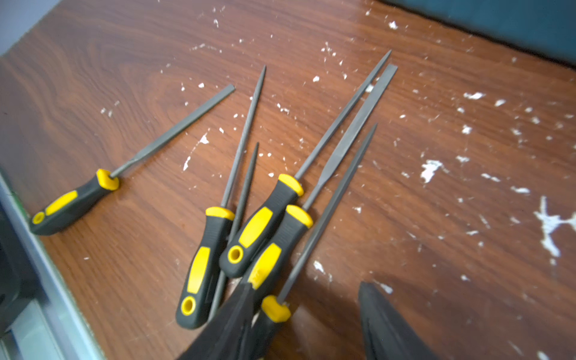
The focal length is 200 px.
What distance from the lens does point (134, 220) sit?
0.149 meters

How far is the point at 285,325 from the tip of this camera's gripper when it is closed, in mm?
22

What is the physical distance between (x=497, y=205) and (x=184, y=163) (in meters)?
0.199

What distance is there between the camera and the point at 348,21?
0.174m

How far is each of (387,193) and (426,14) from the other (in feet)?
0.461

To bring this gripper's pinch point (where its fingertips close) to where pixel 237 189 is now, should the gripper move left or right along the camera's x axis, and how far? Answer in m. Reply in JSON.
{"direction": "left", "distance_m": 0.038}

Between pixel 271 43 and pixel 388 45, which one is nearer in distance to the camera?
pixel 388 45

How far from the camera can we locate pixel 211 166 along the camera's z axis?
5.95 inches

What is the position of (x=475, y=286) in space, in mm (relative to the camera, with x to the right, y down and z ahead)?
(87, 47, 95)

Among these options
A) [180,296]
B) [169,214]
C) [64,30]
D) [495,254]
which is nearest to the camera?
[495,254]

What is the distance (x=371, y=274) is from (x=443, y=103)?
4.33 inches

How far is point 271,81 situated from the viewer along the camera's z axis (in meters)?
0.168

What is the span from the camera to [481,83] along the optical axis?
0.423ft

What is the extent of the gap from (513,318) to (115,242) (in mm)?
234

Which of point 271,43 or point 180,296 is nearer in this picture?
point 180,296

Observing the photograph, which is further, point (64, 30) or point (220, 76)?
point (64, 30)

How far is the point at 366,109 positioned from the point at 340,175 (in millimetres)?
48

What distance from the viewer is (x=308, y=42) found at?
0.175 m

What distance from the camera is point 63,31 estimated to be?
0.935ft

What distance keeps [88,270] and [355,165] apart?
0.197 metres

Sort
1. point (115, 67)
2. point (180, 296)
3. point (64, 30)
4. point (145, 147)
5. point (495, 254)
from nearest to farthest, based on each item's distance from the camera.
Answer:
point (495, 254)
point (180, 296)
point (145, 147)
point (115, 67)
point (64, 30)

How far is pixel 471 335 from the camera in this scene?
9.0cm

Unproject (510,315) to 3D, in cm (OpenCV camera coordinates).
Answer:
(9.7, 5.6, 8.9)

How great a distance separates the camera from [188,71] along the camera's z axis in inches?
7.71

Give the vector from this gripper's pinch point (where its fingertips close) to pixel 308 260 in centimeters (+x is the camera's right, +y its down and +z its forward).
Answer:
(0.8, -0.8, 1.8)

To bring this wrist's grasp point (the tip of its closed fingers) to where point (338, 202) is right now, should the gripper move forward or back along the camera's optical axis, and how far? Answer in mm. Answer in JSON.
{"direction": "forward", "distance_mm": 26}

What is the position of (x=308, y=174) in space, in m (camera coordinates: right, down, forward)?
(0.011, -0.004, 0.132)
